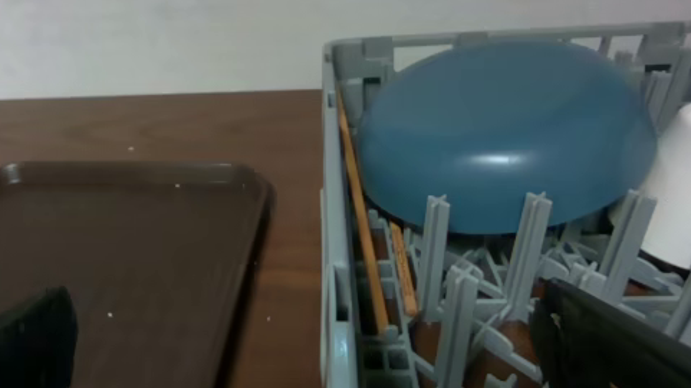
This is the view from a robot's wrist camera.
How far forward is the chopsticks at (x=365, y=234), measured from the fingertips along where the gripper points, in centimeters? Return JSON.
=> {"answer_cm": 19.5}
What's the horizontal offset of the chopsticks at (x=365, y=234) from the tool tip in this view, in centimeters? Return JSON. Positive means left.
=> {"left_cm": -4.6}
